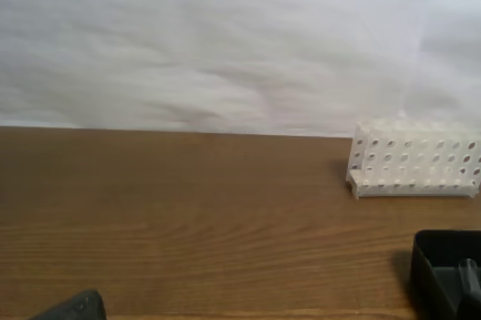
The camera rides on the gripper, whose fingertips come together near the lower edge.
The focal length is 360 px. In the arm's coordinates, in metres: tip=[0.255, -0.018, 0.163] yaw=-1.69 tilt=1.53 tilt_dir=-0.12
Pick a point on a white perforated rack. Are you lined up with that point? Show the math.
White perforated rack: at (413, 158)
Where the gripper would land if it went straight down: below the image
Error right in the image ≈ 0.173 m
Error up in the image ≈ 0.355 m
Image right, in the arm's axes = (cos(yaw), sin(yaw)) = (cos(-1.69), sin(-1.69)) = (-0.119, -0.993)
Image up, in the arm's axes = (-sin(yaw), cos(yaw)) = (0.993, -0.119)
Move = error right × image right + error up × image up = 0.173 × (-0.119, -0.993) + 0.355 × (0.993, -0.119) = (0.332, -0.214) m
Goal = tip + move = (0.255, -0.018) + (0.332, -0.214) = (0.587, -0.232) m
Length of the move = √(0.332² + (-0.214)²) = 0.395 m
Lined up (within 0.02 m)? 0.395 ≥ 0.02, so no
